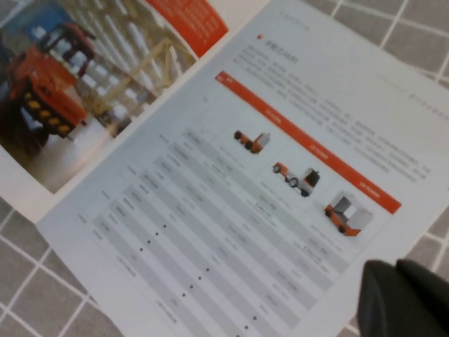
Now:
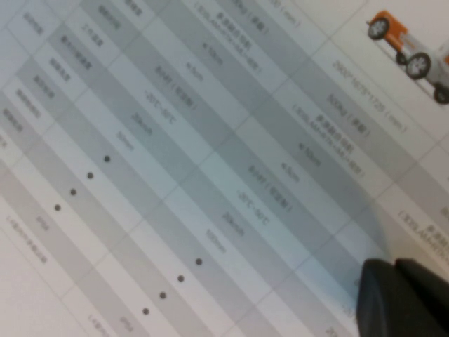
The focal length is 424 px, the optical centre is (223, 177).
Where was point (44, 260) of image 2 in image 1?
[134, 275]
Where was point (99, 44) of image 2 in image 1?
[161, 178]
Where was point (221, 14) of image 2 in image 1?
[213, 165]
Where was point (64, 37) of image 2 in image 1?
[146, 175]
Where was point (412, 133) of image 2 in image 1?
[293, 208]
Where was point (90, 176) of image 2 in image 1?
[156, 234]
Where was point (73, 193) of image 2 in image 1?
[149, 242]
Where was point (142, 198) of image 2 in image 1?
[181, 242]
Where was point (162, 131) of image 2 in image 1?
[190, 213]
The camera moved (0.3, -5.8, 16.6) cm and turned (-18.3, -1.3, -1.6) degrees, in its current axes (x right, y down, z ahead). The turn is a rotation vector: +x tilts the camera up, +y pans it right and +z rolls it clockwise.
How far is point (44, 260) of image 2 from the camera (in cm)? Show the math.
Match in image 1: (134, 275)
Lens distortion: small
Corrected for the turn = (134, 275) rotated by (18.3, 1.3, 1.6) degrees = (145, 135)
Disparity in y = 135 - 260 = -125 px
Pixels from centre = 135 - 177 = -42 px
Depth = (focal length * move down - pixels from centre * move ahead) / disparity = (424 * (-5.8) - (-42) * 16.6) / (-125) = (-2459.2 - (-697.2)) / (-125) = -1762 / (-125) = 14.1 cm
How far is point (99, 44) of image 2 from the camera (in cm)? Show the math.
Match in image 1: (161, 178)
Lens distortion: small
Corrected for the turn = (161, 178) rotated by (18.3, 1.3, 1.6) degrees = (170, 36)
Disparity in x = 170 - 99 = 71 px
Pixels from centre = 170 - 223 = -53 px
Depth = (focal length * move right - pixels from centre * move ahead) / disparity = (424 * 0.3 - (-53) * 16.6) / 71 = (127.2 - (-879.8)) / 71 = 1007 / 71 = 14.2 cm
